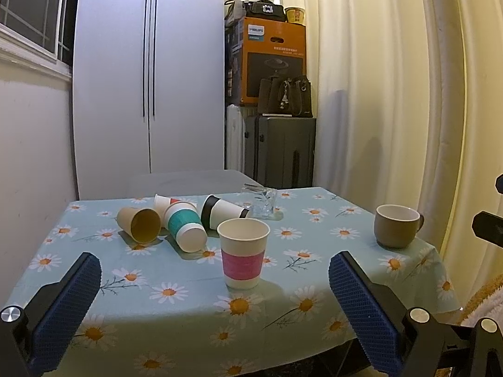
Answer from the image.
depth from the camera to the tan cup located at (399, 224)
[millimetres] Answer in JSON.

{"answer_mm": 461}

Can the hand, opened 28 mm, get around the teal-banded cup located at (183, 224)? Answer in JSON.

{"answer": false}

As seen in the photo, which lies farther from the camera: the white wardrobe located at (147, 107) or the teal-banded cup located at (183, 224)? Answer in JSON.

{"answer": "white wardrobe"}

